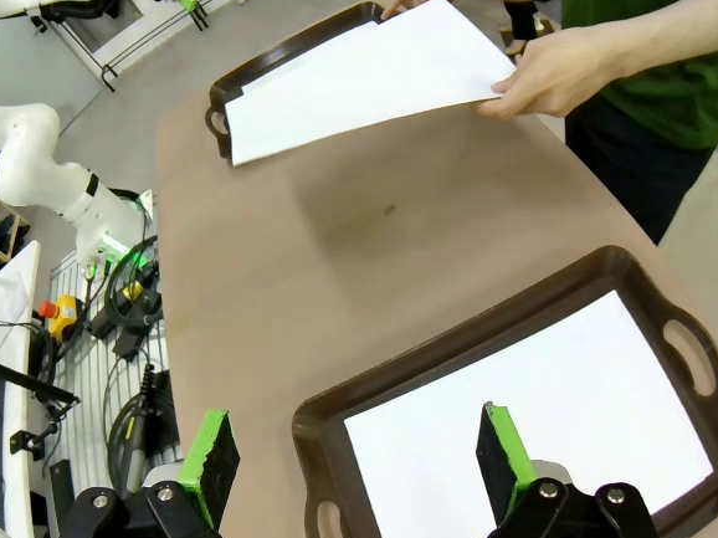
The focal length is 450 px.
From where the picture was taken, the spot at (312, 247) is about 22.7 inches away.
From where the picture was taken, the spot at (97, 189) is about 33.0 inches away.
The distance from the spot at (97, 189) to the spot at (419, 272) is 28.8 inches.
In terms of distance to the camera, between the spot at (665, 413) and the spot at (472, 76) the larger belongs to the spot at (472, 76).
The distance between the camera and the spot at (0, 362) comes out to 34.7 inches.
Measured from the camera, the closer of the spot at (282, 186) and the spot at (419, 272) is the spot at (419, 272).
